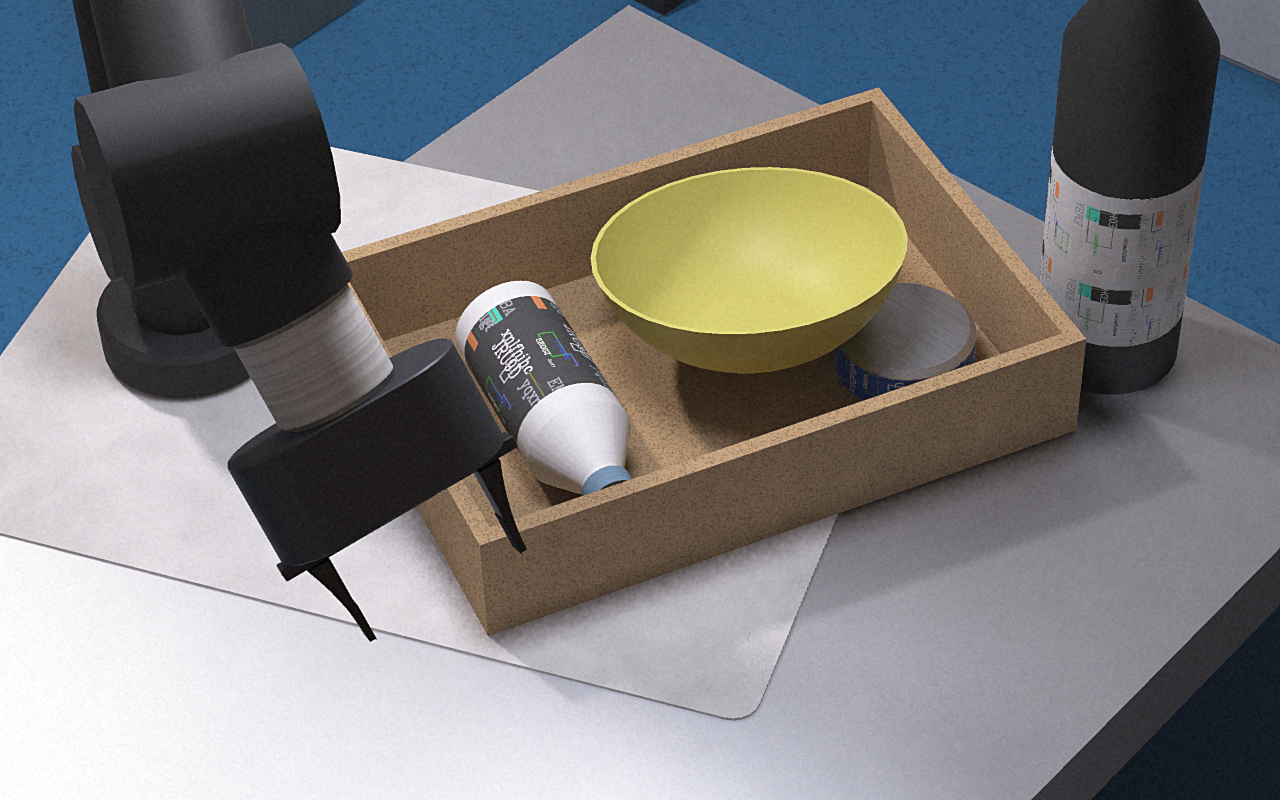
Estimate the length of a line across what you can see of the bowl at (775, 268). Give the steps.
True size ≈ 18.4 cm
Edges: (595, 277), (902, 263)
Size in the image = √((902 - 595)² + (277 - 263)²) = 307 px
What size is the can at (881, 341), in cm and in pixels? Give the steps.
True size ≈ 8.7 cm
Edges: (834, 357), (968, 312)
Size in the image = √((968 - 834)² + (357 - 312)²) = 141 px
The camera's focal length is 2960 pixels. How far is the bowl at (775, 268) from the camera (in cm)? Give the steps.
Depth = focal length · true size / size in the image = 2960 · 18.4 / 307 = 177.4 cm
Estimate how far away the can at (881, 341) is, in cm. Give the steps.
Depth = focal length · true size / size in the image = 2960 · 8.7 / 141 = 182.6 cm
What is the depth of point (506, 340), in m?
1.744
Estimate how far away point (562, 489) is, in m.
1.741
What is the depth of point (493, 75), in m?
3.331
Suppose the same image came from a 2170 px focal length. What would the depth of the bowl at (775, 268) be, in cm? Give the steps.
Depth = focal length · true size / size in the image = 2170 · 18.4 / 307 = 130.1 cm
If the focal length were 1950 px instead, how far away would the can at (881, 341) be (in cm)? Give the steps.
Depth = focal length · true size / size in the image = 1950 · 8.7 / 141 = 120.3 cm
